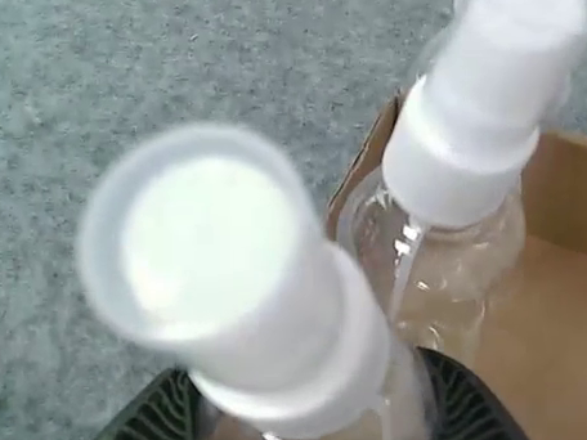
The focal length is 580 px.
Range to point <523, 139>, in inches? approx. 3.6 in
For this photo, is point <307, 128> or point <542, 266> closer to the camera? point <542, 266>
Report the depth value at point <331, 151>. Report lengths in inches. approx. 9.8 in
